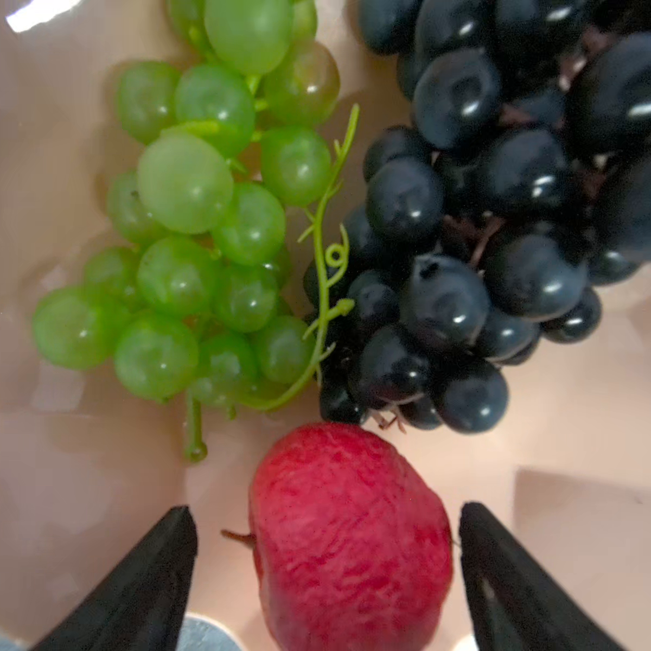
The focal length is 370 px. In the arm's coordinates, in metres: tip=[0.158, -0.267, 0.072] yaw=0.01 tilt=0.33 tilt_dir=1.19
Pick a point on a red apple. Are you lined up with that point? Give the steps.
Red apple: pixel (350, 535)
Going straight down, the gripper lands at: (314, 531)
Offset right in the picture ≈ 0.005 m
Offset up in the picture ≈ 0.011 m
Picture right, in the arm's axes = (cos(yaw), sin(yaw)) = (cos(0.01), sin(0.01)) = (1.000, 0.010)
Picture up, in the arm's axes = (-sin(yaw), cos(yaw)) = (-0.010, 1.000)
Move = offset right × picture right + offset up × picture up = 0.005 × (1.000, 0.010) + 0.011 × (-0.010, 1.000) = (0.005, 0.011) m
New position = tip + move = (0.158, -0.267) + (0.005, 0.011) = (0.163, -0.256) m
Length of the move = √(0.005² + 0.011²) = 0.012 m
Lined up (within 0.02 m)? 0.012 < 0.02, so yes
